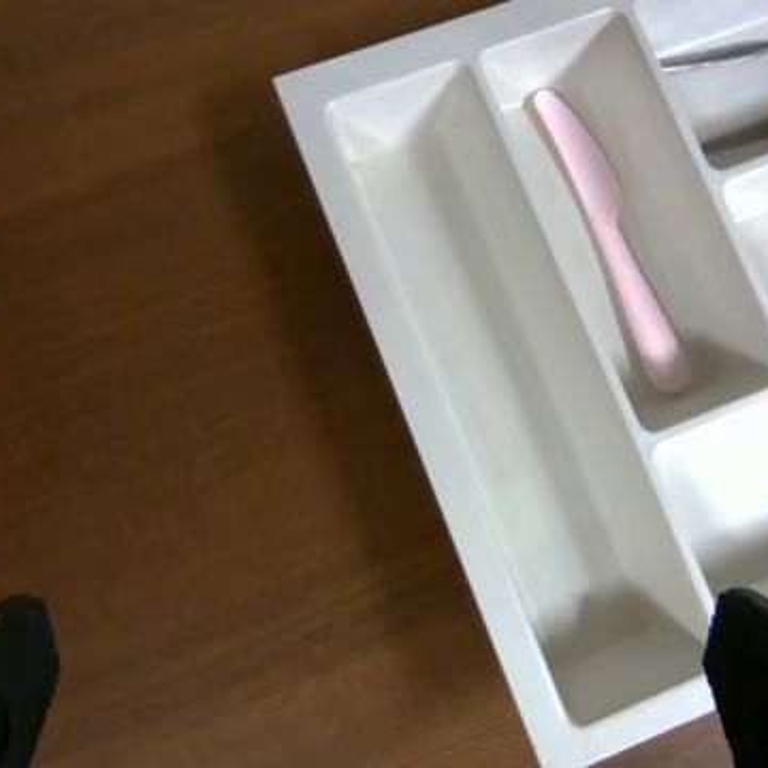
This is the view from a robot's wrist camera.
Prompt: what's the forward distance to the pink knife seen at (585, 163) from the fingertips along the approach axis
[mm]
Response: 315 millimetres.

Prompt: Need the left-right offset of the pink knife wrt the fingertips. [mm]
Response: 107 millimetres to the right.

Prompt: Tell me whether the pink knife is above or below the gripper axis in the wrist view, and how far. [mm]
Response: 16 millimetres up.

